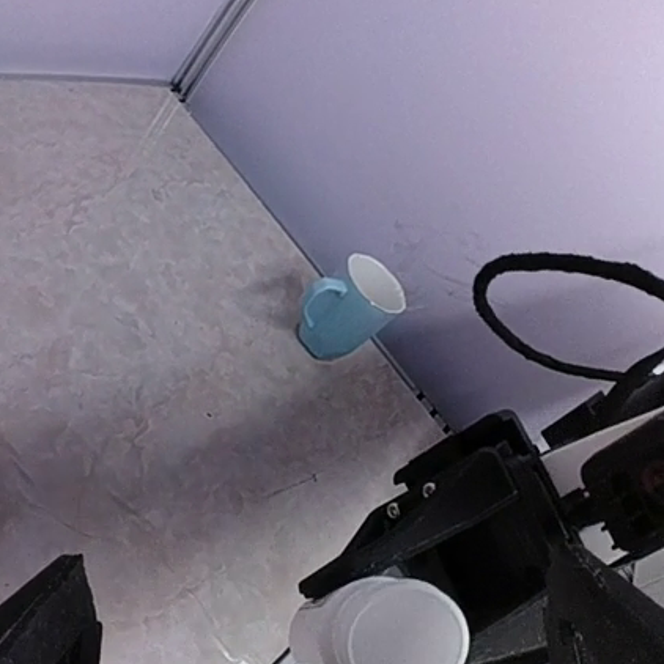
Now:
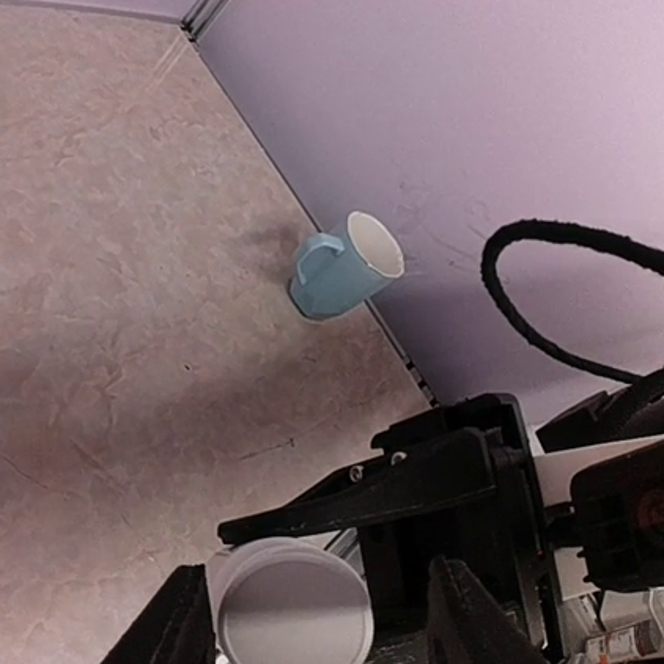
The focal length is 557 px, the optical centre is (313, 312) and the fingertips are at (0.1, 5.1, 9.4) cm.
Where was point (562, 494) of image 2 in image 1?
[574, 483]
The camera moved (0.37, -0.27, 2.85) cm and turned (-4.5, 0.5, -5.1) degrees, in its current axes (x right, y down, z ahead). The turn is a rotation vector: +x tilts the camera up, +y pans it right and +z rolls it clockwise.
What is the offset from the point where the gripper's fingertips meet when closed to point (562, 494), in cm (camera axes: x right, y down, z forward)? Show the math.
Same point in image 1: (574, 483)
Lens distortion: large, but it has little effect on this depth
Corrected for the turn = (574, 483) rotated by (4.5, -0.5, 5.1) degrees = (549, 457)
Disparity in y = 457 - 494 = -37 px
Pixels from centre = 457 - 312 = 145 px
Depth = (focal length · move down - pixels from centre · move ahead) / disparity = (557 · (-0.27) - 145 · 2.85) / (-37) = (-150.39 - 413.25) / (-37) = -563.64 / (-37) = 15.2 cm
Right of the camera ≈ 7.6 cm
Down from the camera ≈ 5.6 cm
From the fingertips = (right, down, depth) - fingertips = (7.6, 5.6, 15.2) - (0.1, 5.1, 9.4) = (7.5, 0.5, 5.8) cm
Between the fingers? no
